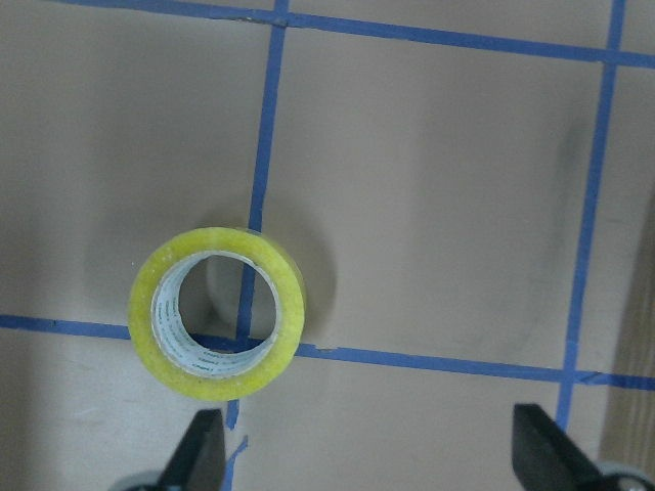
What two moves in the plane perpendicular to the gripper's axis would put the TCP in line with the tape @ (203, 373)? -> Move 9.4 centimeters left and 3.8 centimeters down.
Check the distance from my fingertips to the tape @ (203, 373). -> It's 17.2 centimeters.
